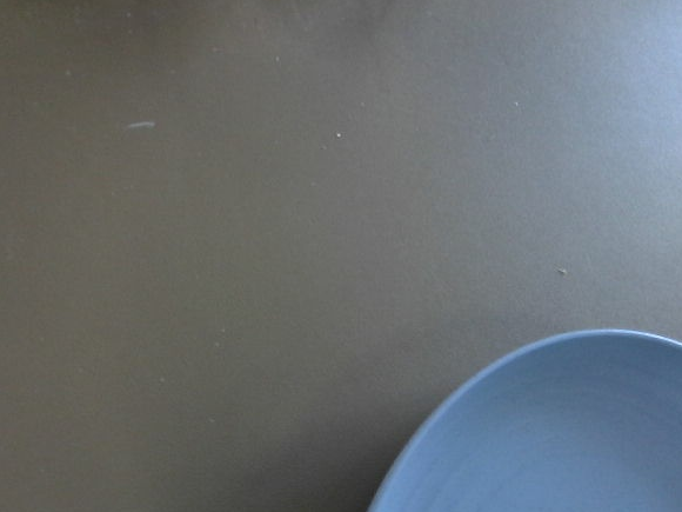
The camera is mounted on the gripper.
What depth does the camera see the spot at (132,101) at (centimeters)?
19.3
Which has the larger depth value, the spot at (406,319) or the spot at (33,260)?
spot at (406,319)
What is the distance between the camera and the spot at (243,421) (centimeters)?
17.8
How far does the camera sit from the spot at (47,368) (centimeters)?
16.5
